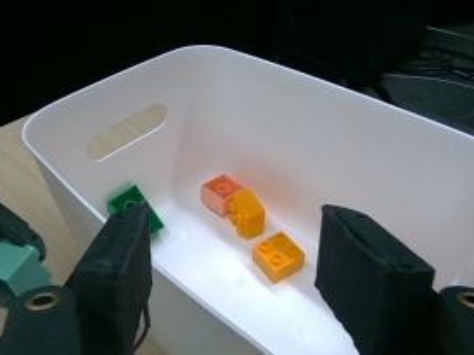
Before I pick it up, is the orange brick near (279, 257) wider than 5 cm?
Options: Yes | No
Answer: No
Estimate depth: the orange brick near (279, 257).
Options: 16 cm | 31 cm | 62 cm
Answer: 31 cm
